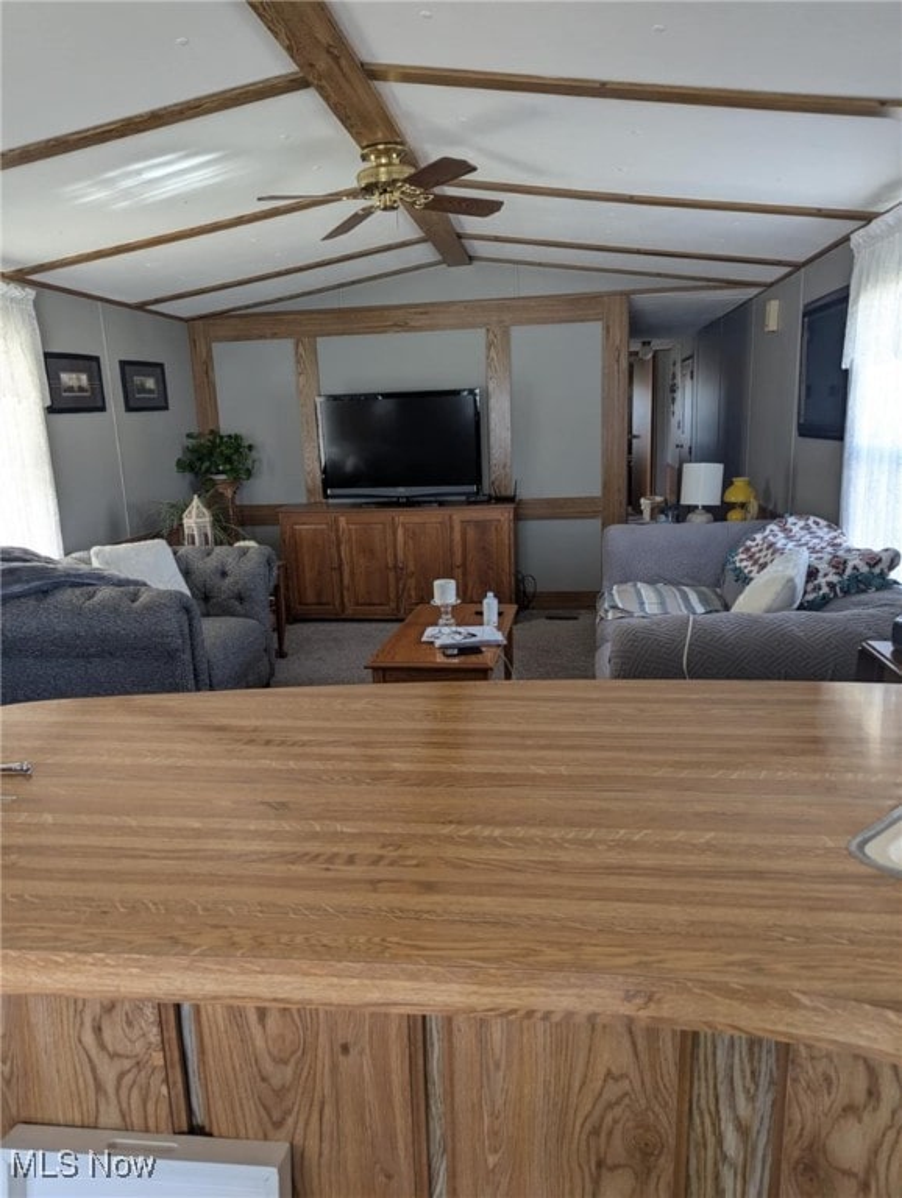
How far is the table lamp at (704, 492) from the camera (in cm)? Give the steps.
Edges: (702, 462), (702, 522)
Real span ≈ 38.0 cm
Apparent span = 522 - 462 = 60 px
Focal length ≈ 790 px
Distance from the camera = focal length * real span / apparent span = 790 * 38.0 / 60 = 500.3 cm
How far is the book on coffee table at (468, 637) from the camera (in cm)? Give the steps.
Edges: (421, 637), (505, 638)
Real span ≈ 36.4 cm
Apparent span = sqrt((505 - 421)^2 + (638 - 637)^2) = 84 px
Distance from the camera = focal length * real span / apparent span = 790 * 36.4 / 84 = 342.3 cm
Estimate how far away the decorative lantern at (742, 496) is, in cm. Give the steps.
Edges: (740, 476), (740, 521)
Real span ≈ 28.6 cm
Apparent span = 521 - 476 = 45 px
Distance from the camera = focal length * real span / apparent span = 790 * 28.6 / 45 = 502.1 cm
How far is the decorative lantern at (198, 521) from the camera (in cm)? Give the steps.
Edges: (195, 494), (199, 547)
Real span ≈ 34.0 cm
Apparent span = sqrt((199 - 195)^2 + (547 - 494)^2) = 53 px
Distance from the camera = focal length * real span / apparent span = 790 * 34.0 / 53 = 506.8 cm
